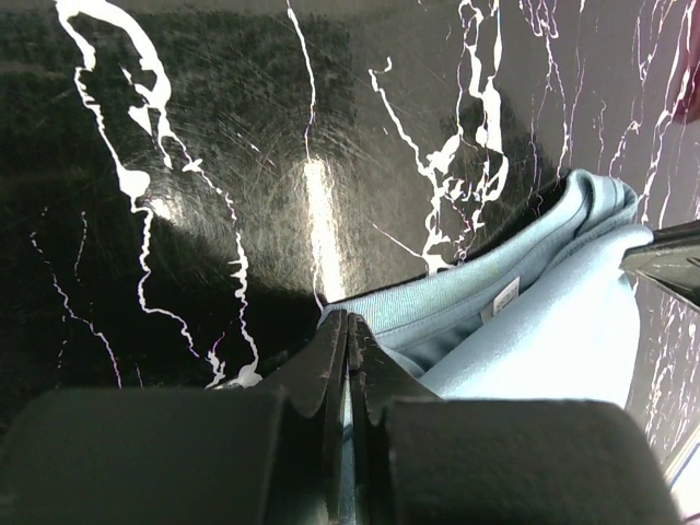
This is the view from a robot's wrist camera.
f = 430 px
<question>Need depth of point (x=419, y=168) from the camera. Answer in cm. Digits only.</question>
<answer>16.1</answer>
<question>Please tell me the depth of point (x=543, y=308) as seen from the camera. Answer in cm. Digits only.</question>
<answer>19.2</answer>
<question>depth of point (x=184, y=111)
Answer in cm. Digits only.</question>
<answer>10.6</answer>
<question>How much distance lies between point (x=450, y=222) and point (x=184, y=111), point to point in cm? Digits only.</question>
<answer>11.3</answer>
